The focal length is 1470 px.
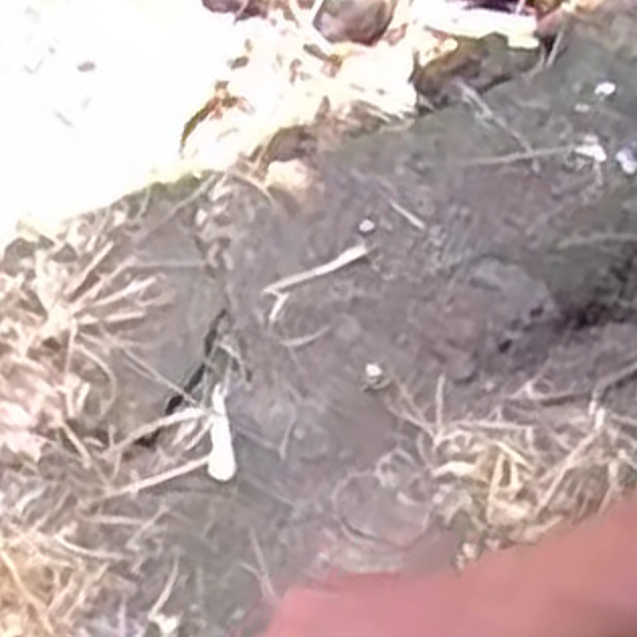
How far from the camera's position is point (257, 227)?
0.890 metres

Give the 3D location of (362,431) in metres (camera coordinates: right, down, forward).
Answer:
(0.024, 0.062, 0.807)

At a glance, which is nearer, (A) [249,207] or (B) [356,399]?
(B) [356,399]

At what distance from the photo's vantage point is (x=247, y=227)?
2.932ft

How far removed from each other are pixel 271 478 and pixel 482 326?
5.78 inches

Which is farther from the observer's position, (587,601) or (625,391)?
(625,391)

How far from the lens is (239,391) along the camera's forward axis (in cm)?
82.9

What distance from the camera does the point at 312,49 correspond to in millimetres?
1015

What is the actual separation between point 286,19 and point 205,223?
0.198m

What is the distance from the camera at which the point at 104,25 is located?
1046mm

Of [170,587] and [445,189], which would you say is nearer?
[170,587]

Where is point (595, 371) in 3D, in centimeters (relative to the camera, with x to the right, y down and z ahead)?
(15.5, 2.9, 82.5)

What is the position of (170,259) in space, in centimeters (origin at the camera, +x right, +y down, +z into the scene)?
(-9.0, -3.6, 89.1)

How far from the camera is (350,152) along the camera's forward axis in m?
0.931

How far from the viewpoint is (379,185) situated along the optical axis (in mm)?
910

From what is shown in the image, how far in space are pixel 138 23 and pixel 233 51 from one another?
0.082 m

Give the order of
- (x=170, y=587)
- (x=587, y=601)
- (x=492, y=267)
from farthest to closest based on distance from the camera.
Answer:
1. (x=492, y=267)
2. (x=170, y=587)
3. (x=587, y=601)

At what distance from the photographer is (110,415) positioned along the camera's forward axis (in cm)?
81.1

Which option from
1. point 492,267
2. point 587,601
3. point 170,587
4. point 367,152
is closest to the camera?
point 587,601

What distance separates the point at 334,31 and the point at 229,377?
305mm

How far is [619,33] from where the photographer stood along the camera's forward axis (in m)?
0.983

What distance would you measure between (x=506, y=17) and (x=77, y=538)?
1.641ft

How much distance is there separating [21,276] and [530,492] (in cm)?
33.3
